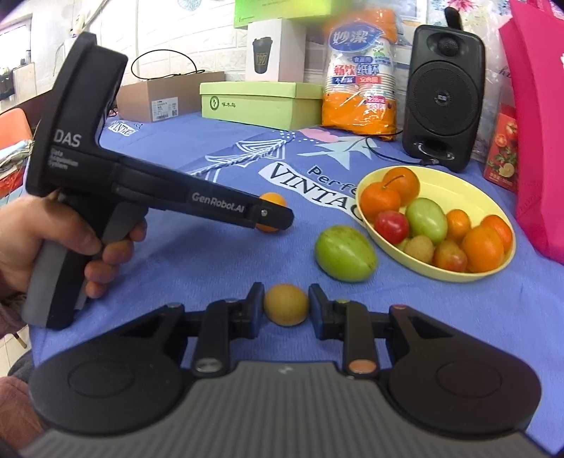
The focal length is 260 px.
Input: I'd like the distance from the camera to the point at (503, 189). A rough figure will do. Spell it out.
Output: twelve inches
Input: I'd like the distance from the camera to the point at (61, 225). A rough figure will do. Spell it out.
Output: four inches
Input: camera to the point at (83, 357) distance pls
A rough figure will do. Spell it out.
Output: two inches
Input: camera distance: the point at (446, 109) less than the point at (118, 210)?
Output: no
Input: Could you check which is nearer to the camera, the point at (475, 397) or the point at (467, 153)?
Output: the point at (475, 397)
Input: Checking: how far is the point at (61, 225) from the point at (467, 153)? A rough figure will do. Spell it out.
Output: eighteen inches
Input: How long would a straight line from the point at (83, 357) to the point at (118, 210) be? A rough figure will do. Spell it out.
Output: four inches
